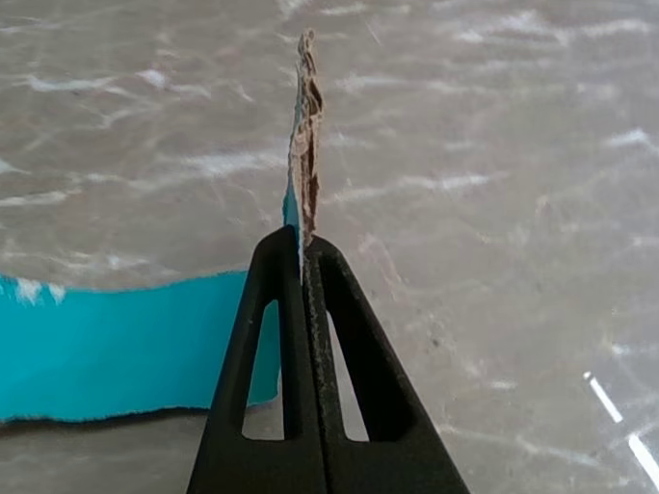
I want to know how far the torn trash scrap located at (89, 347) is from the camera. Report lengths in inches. About 5.3 in.
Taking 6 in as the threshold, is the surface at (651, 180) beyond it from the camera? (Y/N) Y.
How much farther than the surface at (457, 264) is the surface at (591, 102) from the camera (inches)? About 2.3 in.
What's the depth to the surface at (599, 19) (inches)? About 10.6 in.
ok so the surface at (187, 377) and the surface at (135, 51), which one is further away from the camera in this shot The surface at (135, 51).
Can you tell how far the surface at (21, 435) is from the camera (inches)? About 4.7 in.
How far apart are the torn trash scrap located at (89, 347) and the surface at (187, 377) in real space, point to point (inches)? About 0.9 in.
